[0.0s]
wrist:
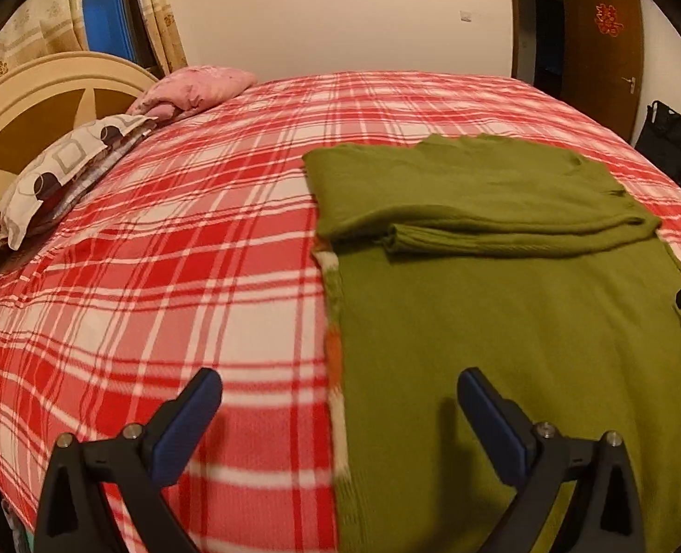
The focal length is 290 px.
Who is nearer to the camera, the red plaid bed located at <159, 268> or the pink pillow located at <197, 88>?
red plaid bed
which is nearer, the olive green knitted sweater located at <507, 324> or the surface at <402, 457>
surface at <402, 457>
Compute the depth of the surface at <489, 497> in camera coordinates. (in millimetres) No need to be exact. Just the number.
82
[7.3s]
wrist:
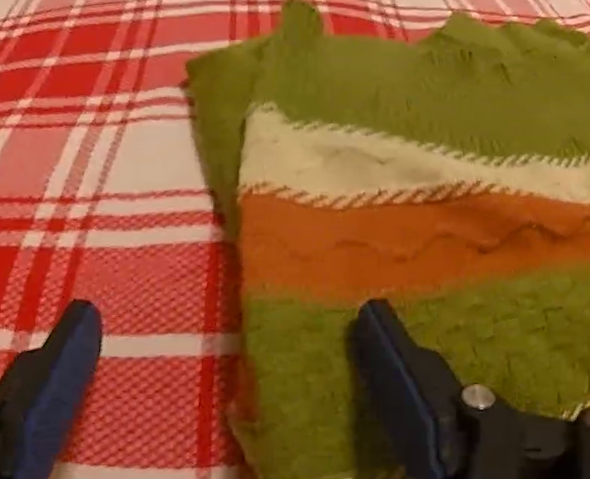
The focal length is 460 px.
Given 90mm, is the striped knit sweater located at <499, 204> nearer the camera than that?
No
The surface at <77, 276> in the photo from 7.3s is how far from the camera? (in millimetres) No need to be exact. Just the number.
141
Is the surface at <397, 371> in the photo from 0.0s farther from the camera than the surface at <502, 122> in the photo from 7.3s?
No
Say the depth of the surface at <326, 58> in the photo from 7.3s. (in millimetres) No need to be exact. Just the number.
202
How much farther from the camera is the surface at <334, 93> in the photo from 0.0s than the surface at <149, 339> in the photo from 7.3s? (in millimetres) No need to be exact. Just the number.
483
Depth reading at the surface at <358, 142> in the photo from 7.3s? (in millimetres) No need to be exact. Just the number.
162
